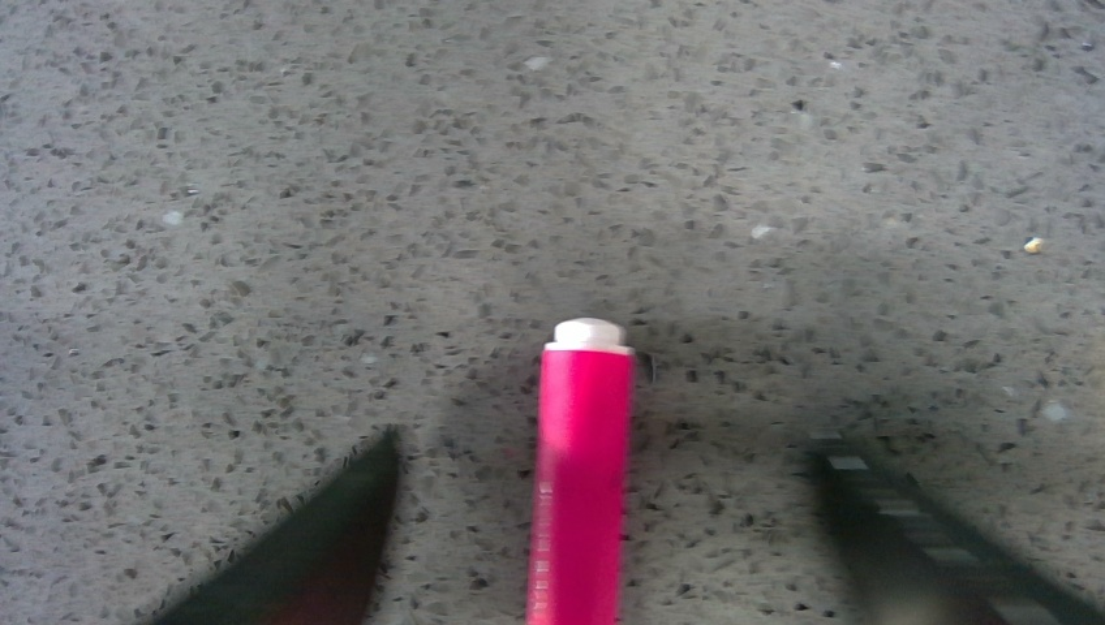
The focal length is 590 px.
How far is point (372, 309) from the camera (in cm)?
11.5
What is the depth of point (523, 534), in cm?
10.7
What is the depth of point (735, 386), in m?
0.107
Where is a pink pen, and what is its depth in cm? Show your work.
Location: (588, 358)
Opposite edges: (537, 470), (623, 475)
Size in pixels = √((623 − 537)² + (475 − 470)²) = 86 px
Real size ≈ 1.4 cm
Depth = focal length × real size / size in pixels = 590 × 1.4 / 86 = 9.6 cm
